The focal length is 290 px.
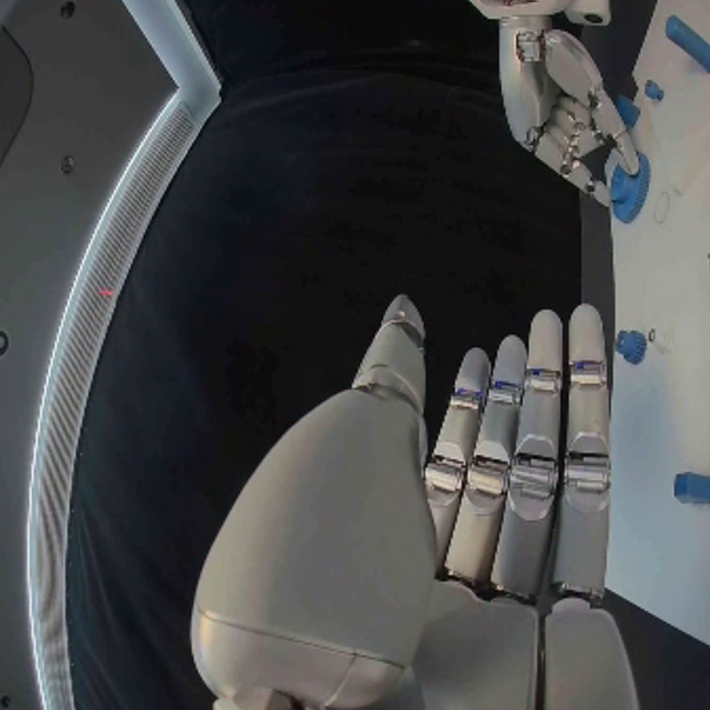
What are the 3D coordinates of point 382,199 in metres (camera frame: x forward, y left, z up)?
(0.716, -0.065, 0.329)

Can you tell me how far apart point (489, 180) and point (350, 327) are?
0.485 m

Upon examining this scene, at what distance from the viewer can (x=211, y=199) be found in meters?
0.909

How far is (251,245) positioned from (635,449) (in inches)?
34.20

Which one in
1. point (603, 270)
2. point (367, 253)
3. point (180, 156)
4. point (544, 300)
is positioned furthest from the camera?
point (180, 156)

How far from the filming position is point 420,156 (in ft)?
2.405

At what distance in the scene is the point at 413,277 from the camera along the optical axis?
0.632 m

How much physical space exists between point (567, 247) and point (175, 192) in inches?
53.54

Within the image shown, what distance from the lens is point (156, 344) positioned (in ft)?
2.576

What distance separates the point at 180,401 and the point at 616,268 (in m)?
0.899

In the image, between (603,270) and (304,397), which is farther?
(304,397)

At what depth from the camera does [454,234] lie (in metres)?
0.640

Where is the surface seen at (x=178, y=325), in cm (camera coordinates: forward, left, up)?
(77.7, 53.0, 8.5)

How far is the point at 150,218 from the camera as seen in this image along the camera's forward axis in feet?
3.360

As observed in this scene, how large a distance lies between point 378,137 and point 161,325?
0.802 metres

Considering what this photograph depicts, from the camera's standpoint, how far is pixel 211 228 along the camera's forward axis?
0.857 meters

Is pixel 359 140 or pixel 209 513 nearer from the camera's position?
pixel 209 513

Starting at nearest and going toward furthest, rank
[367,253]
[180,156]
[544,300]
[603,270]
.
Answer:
[603,270], [544,300], [367,253], [180,156]

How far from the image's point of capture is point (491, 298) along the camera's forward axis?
1.895 ft

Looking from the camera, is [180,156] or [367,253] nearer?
[367,253]

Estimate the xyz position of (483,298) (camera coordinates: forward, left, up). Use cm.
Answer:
(58.2, -27.6, 10.6)

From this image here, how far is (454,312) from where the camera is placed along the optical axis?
0.588 m

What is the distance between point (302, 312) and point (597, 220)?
0.587m
